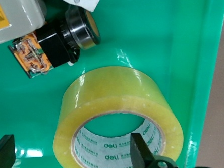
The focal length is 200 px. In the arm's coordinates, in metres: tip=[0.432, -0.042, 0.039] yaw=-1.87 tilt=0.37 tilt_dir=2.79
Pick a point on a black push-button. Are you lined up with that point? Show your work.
Black push-button: at (62, 41)
Spot straight below the gripper: (73, 137)
Offset right in the image ≈ -0.005 m
Offset up in the image ≈ 0.079 m
Image right, in the arm's axes = (cos(yaw), sin(yaw)) = (cos(-1.87), sin(-1.87)) = (-0.295, -0.956)
Image up, in the arm's axes = (-sin(yaw), cos(yaw)) = (0.956, -0.295)
Move = offset right × image right + offset up × image up = -0.005 × (-0.295, -0.956) + 0.079 × (0.956, -0.295) = (0.077, -0.019) m
Target = tip + move = (0.432, -0.042) + (0.077, -0.019) = (0.509, -0.061) m
Length of the move = √(0.077² + (-0.019)²) = 0.079 m
Lined up (within 0.02 m)? 0.079 ≥ 0.02, so no
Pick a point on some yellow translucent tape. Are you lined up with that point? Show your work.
Yellow translucent tape: at (117, 92)
Spot straight below the gripper: (73, 137)
Offset right in the image ≈ 0.036 m
Offset up in the image ≈ 0.040 m
Image right, in the arm's axes = (cos(yaw), sin(yaw)) = (cos(-1.87), sin(-1.87)) = (-0.295, -0.956)
Image up, in the arm's axes = (-sin(yaw), cos(yaw)) = (0.956, -0.295)
Move = offset right × image right + offset up × image up = 0.036 × (-0.295, -0.956) + 0.040 × (0.956, -0.295) = (0.028, -0.046) m
Target = tip + move = (0.432, -0.042) + (0.028, -0.046) = (0.460, -0.088) m
Length of the move = √(0.028² + (-0.046)²) = 0.054 m
Lined up (within 0.02 m)? 0.054 ≥ 0.02, so no
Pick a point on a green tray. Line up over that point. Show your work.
Green tray: at (164, 15)
Spot straight below the gripper: (73, 137)
Offset right in the image ≈ 0.078 m
Offset up in the image ≈ 0.091 m
Image right, in the arm's axes = (cos(yaw), sin(yaw)) = (cos(-1.87), sin(-1.87)) = (-0.295, -0.956)
Image up, in the arm's axes = (-sin(yaw), cos(yaw)) = (0.956, -0.295)
Move = offset right × image right + offset up × image up = 0.078 × (-0.295, -0.956) + 0.091 × (0.956, -0.295) = (0.064, -0.101) m
Target = tip + move = (0.432, -0.042) + (0.064, -0.101) = (0.496, -0.143) m
Length of the move = √(0.064² + (-0.101)²) = 0.120 m
Lined up before moving (within 0.02 m)? 0.120 ≥ 0.02, so no
